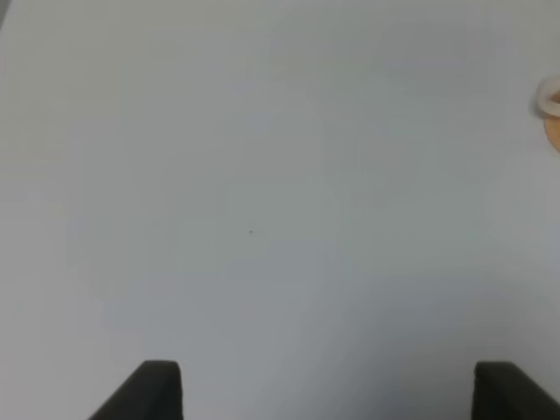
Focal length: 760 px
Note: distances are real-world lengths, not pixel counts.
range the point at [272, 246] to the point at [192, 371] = 3.0 inches.
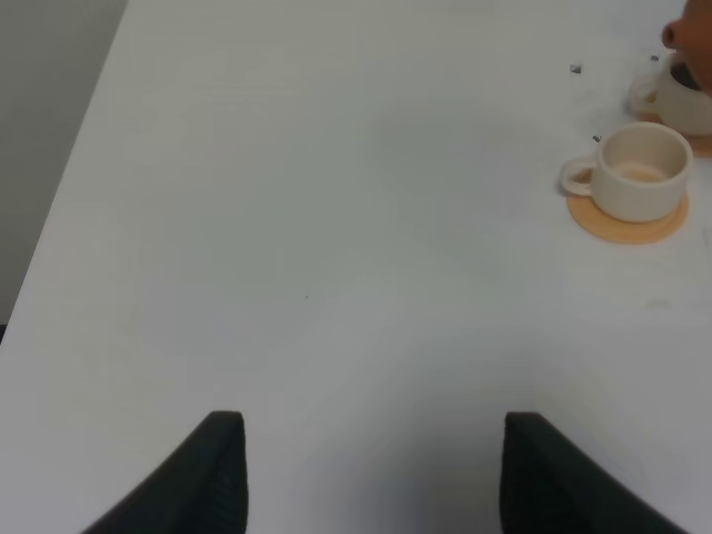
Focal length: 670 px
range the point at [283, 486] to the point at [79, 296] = 7.4 inches.
